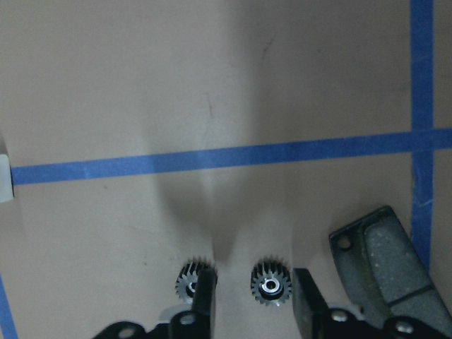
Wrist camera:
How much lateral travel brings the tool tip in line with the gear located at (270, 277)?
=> 10 millimeters right, roughly.
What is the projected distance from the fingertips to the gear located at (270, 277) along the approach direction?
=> About 15 millimeters along the axis.
